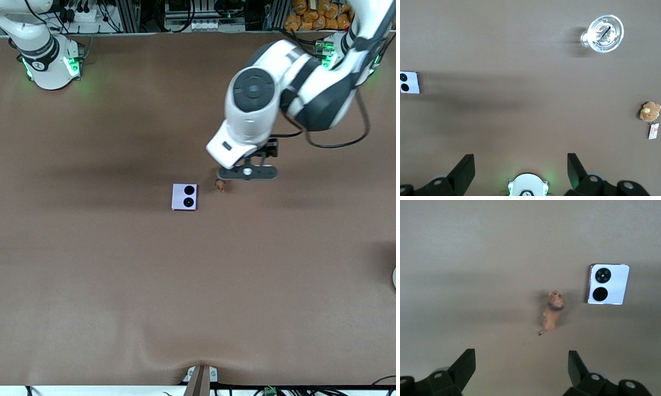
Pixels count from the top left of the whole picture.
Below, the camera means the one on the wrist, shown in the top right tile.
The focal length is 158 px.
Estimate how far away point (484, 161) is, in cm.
72.0
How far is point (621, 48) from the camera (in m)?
0.564
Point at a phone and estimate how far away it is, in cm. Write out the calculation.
Position in the image: (410, 81)
Endpoints: (410, 71), (410, 93)
Size in the image = 93 − 71 = 22 px
Physical size ≈ 8.6 cm
Distance from the camera = focal length × physical size ÷ size in the image = 158 × 8.6 ÷ 22 = 61.8 cm
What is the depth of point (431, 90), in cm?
63.4
